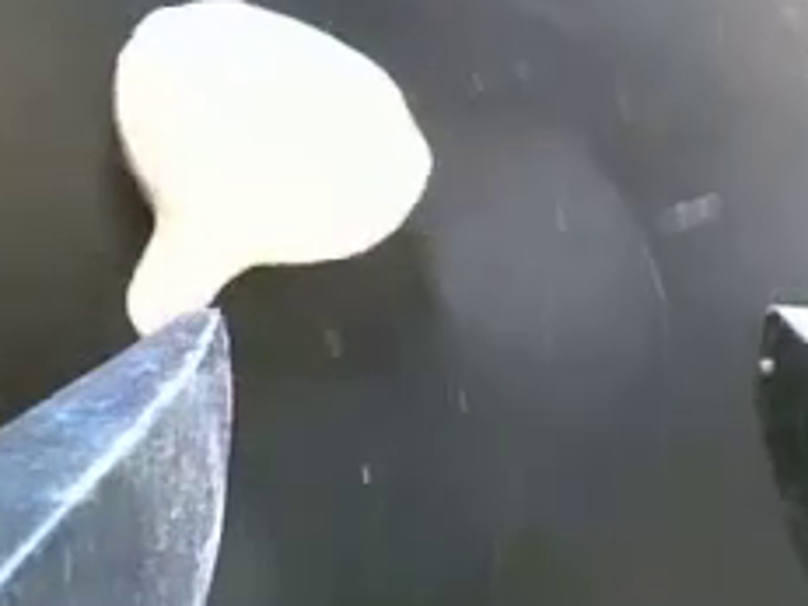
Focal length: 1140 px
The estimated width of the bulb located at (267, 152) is 1.4 inches.
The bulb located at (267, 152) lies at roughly 5.7 inches from the camera.
